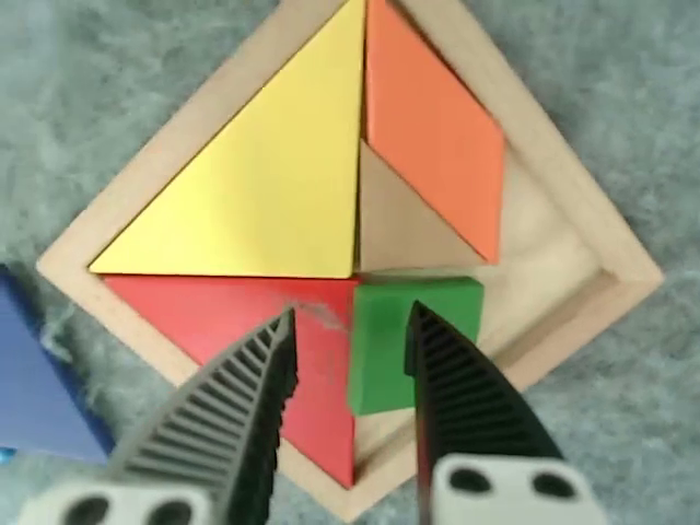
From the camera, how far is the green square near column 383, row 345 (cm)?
It's roughly 13.0 centimetres from the lens.
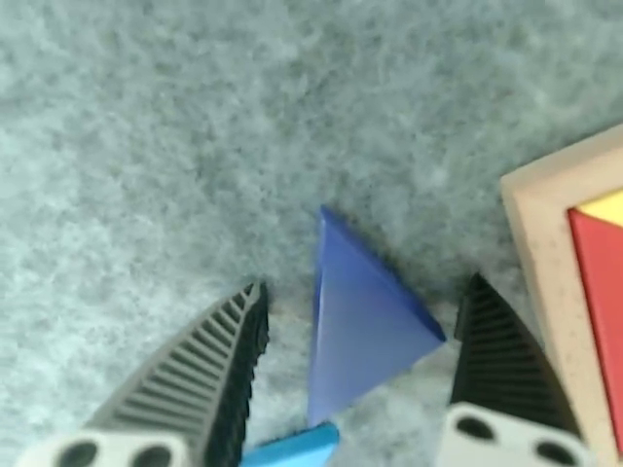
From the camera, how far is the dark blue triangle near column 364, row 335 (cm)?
It's roughly 11.2 centimetres from the lens.
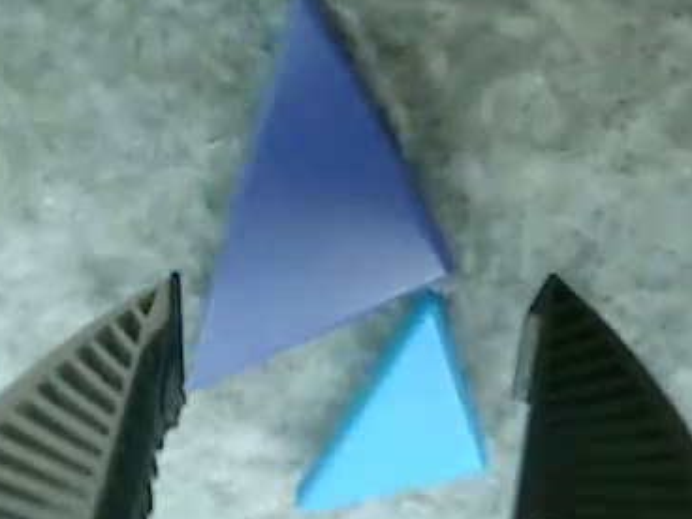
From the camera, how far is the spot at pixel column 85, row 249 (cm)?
It's roughly 13.4 centimetres from the lens.
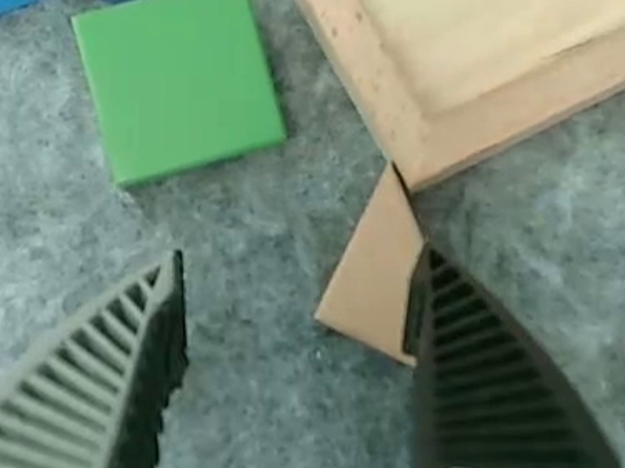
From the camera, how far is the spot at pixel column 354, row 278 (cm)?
It's roughly 13.3 centimetres from the lens.
